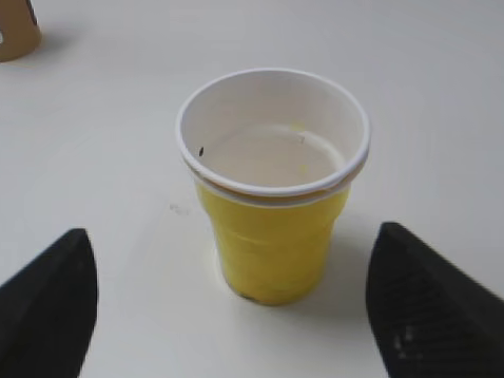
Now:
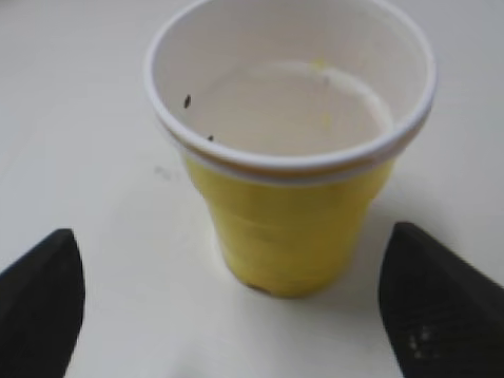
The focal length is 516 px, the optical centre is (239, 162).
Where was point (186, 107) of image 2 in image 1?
[200, 155]
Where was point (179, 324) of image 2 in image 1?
[187, 324]
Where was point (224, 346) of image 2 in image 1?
[222, 341]
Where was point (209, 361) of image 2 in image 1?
[210, 352]
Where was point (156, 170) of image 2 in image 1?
[170, 207]
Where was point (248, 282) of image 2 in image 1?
[241, 293]
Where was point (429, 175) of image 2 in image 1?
[387, 216]
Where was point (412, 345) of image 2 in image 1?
on the gripper
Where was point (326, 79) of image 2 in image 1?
[304, 138]
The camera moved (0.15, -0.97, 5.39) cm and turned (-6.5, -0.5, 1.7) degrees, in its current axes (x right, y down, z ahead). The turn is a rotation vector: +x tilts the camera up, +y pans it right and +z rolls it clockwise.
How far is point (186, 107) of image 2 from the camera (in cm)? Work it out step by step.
In image 1: (200, 155)
Lens distortion: small
Without the rotation = (200, 155) rotated by (6.5, 0.5, -1.7) degrees = (203, 97)
Shift in x = 203 − 186 = 17 px
Pixels from centre = 203 − 239 = -36 px
Depth = (focal length × move right − pixels from centre × move ahead) ÷ shift = (516 × 0.15 − (-36) × 5.39) ÷ 17 = (77.4 − (-194.04)) ÷ 17 = 271.44 ÷ 17 = 16.0 cm
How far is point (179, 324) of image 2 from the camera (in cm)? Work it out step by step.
In image 1: (187, 324)
Lens distortion: small
Without the rotation = (187, 324) rotated by (6.5, 0.5, -1.7) degrees = (197, 263)
Shift in y = 263 − 324 = -61 px
Pixels from centre = 263 − 162 = 101 px
Depth = (focal length × move down − pixels from centre × move ahead) ÷ shift = (516 × (-0.97) − 101 × 5.39) ÷ (-61) = (-500.52 − 544.39) ÷ (-61) = -1044.91 ÷ (-61) = 17.1 cm
